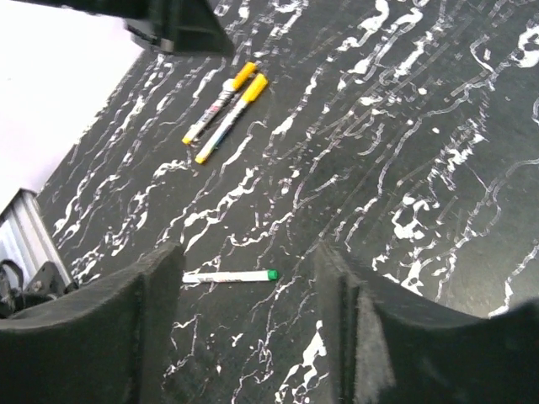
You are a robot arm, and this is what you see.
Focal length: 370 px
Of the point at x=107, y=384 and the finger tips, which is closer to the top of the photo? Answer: The finger tips are nearer the top of the photo than the point at x=107, y=384.
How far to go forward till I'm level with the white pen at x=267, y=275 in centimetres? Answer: 9.9cm ahead.
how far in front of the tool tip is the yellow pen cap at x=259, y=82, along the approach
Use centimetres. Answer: 33.9cm more.
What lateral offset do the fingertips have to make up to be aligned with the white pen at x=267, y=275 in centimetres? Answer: About 0.8cm right, I think.
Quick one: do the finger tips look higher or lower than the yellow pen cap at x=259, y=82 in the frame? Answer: In the frame, the finger tips appear lower than the yellow pen cap at x=259, y=82.
